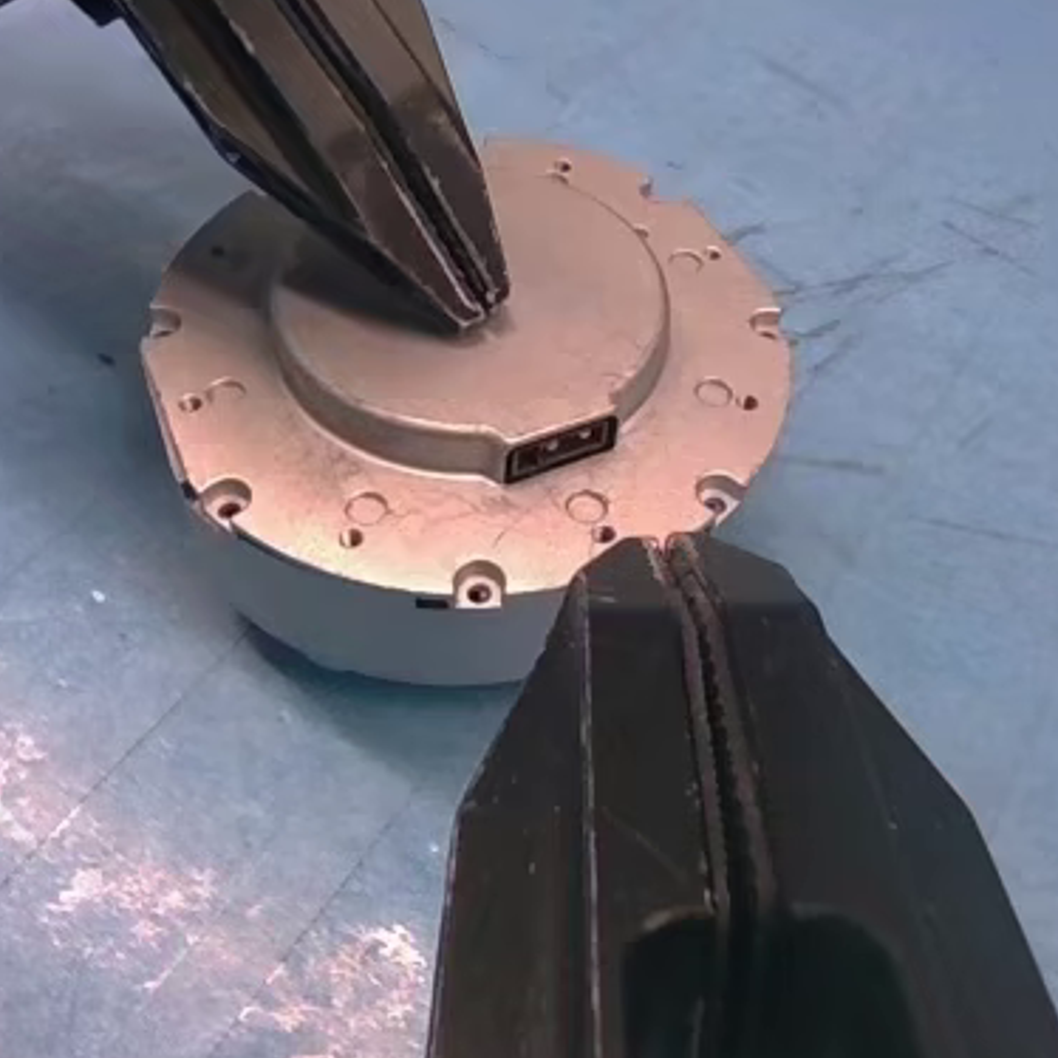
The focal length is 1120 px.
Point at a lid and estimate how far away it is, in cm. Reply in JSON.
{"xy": [462, 349], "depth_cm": 15.5}
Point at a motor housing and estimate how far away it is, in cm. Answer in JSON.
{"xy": [349, 612], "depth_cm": 14.5}
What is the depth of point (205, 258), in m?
0.171
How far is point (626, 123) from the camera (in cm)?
26.7
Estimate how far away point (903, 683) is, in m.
0.178
